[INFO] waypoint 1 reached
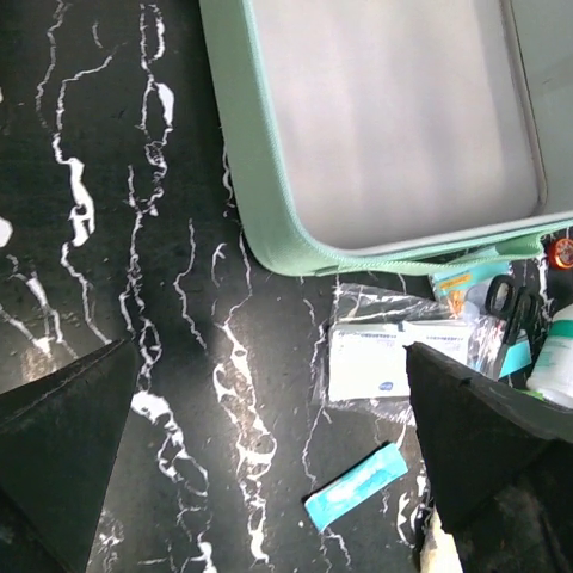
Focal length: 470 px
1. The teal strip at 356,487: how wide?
24 millimeters
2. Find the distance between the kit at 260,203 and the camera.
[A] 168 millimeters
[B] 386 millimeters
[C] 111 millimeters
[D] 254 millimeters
D
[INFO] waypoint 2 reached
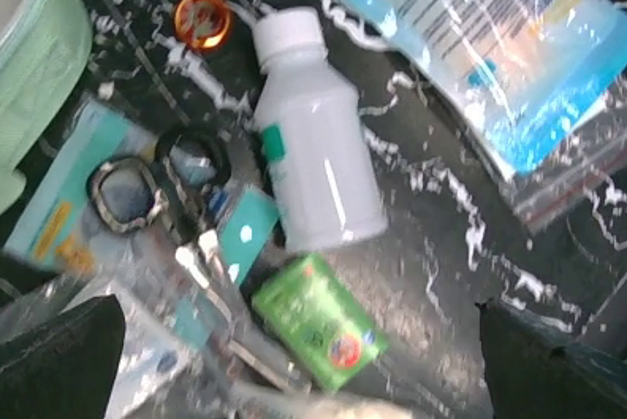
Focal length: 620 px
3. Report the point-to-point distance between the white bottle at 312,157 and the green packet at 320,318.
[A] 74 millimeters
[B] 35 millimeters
A
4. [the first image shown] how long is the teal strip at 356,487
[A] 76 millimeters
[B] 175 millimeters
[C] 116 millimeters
A
